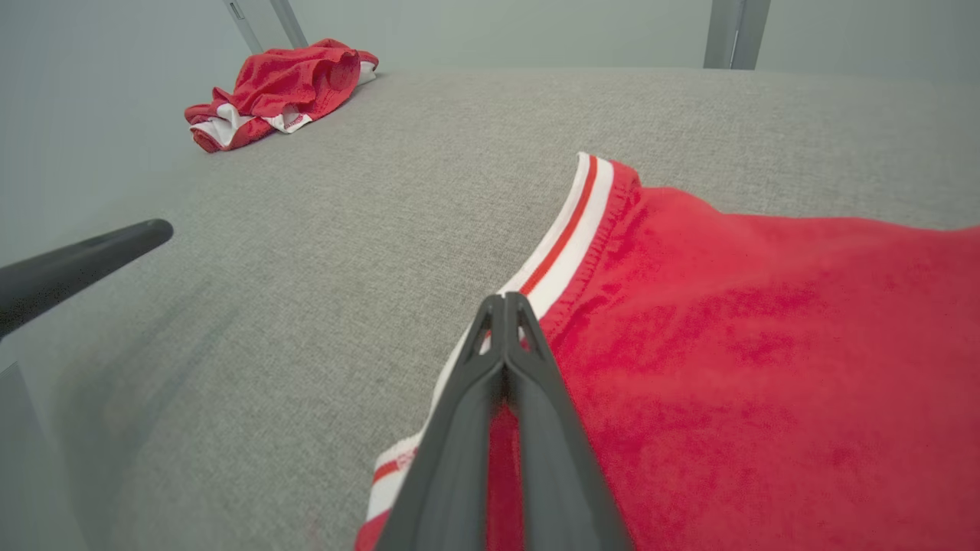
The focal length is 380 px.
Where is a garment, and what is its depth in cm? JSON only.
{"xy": [294, 83], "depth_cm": 38.8}
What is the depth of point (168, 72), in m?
0.809
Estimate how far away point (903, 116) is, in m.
0.196
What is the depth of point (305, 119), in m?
0.375
